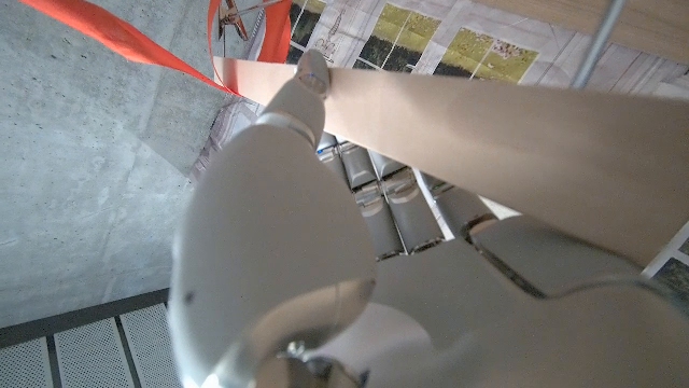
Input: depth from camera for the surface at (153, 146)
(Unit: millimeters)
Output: 891 millimeters
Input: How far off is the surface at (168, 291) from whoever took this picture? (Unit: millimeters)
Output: 1327 millimeters
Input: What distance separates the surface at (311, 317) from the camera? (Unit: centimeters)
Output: 4.3 centimeters
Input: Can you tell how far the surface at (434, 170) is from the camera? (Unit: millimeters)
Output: 86 millimeters
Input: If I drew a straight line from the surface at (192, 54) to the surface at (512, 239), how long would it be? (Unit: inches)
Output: 40.7 inches
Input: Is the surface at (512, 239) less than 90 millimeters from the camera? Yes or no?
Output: Yes
